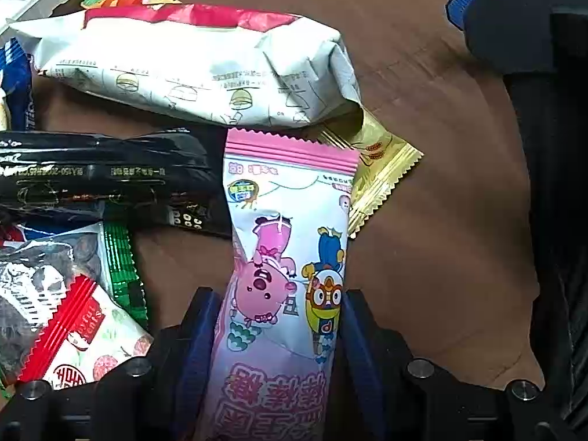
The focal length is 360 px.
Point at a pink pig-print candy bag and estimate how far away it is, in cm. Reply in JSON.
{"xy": [287, 189], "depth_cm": 11.4}
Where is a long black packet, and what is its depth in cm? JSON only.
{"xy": [7, 186], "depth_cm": 10.0}
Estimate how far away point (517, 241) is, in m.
0.156
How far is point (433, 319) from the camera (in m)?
0.142
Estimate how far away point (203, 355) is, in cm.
8.8
